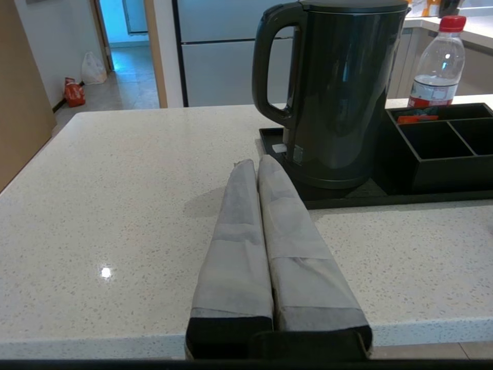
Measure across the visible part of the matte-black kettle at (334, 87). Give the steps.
Real span ≈ 18.3 cm
Opposite edges: (253, 69), (385, 99)
Span in pixels = √((385 - 253)² + (99 - 69)²) = 135 px
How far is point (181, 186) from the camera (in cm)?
52.9
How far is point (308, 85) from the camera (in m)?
0.447
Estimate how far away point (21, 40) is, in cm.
256.2
